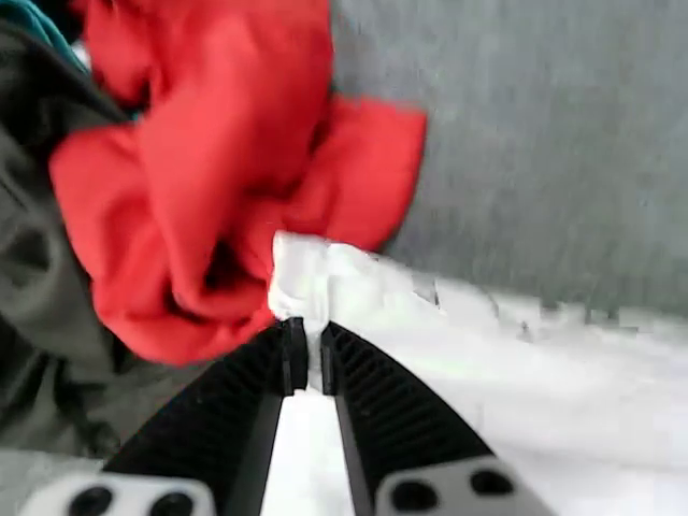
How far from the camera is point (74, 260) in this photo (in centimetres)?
19.1

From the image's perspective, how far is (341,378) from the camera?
0.108 meters

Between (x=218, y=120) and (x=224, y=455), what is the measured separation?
0.117 m

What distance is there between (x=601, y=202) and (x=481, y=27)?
103 mm

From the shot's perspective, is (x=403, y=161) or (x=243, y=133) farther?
(x=403, y=161)

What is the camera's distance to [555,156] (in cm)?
23.7

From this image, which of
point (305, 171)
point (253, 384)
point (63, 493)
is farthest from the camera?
point (305, 171)

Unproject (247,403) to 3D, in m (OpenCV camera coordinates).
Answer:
(-0.016, 0.030, 0.096)

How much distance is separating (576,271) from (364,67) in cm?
14.4

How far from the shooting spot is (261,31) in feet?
0.583

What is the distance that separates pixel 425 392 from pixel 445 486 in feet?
0.091

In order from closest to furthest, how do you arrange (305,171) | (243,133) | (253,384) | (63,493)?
(63,493) < (253,384) < (243,133) < (305,171)

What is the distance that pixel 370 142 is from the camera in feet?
0.750

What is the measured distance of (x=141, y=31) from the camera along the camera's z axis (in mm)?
214

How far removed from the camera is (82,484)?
0.072 m

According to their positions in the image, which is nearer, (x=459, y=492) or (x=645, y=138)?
(x=459, y=492)

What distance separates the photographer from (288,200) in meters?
0.218

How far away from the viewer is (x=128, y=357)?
0.224 meters

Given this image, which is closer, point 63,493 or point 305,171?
point 63,493

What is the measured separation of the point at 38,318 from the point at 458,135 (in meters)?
0.199

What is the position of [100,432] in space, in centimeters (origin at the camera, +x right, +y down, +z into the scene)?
(-10.7, 8.5, 22.9)

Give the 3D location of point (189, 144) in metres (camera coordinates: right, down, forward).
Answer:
(-0.048, -0.036, 0.166)
